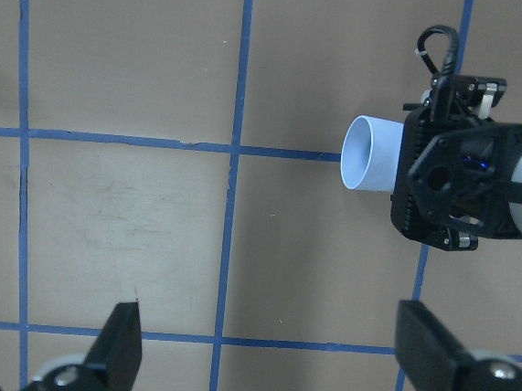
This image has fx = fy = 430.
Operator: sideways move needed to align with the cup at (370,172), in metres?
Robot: right by 0.115 metres
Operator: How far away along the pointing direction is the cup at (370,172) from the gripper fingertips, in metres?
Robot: 0.278 metres
